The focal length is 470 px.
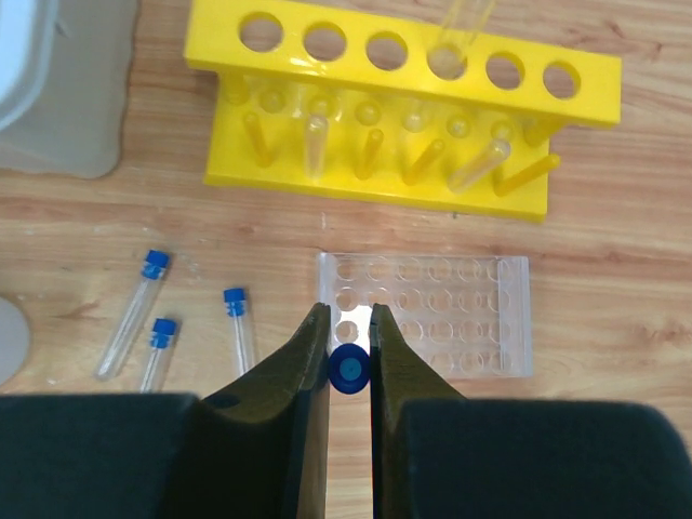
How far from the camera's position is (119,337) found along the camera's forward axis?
11.63 inches

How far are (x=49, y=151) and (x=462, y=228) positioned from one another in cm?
24.4

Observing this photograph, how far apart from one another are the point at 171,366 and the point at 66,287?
81mm

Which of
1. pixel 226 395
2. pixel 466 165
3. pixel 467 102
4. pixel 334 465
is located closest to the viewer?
pixel 226 395

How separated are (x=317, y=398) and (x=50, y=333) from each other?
0.877ft

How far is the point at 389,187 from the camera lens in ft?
1.007

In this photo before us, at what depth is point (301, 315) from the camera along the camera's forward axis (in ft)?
1.004

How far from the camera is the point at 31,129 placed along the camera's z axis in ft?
0.670

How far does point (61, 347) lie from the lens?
11.52 inches

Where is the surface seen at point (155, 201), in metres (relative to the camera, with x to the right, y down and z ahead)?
(-0.123, -0.037, 0.307)

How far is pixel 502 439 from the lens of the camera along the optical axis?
3.2cm

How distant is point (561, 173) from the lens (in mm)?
332

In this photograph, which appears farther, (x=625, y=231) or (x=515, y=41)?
(x=625, y=231)

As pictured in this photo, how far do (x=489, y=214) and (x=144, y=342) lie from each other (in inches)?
9.52

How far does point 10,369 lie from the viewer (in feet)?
0.921

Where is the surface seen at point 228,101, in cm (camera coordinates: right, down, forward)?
(-7.5, -10.2, 30.4)

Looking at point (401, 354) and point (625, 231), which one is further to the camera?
point (625, 231)

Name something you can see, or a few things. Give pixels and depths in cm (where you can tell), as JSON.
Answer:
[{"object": "yellow tube rack", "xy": [406, 108]}, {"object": "blue-capped test tube", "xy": [349, 370], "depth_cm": 11.6}, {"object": "clear well plate", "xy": [427, 314]}]
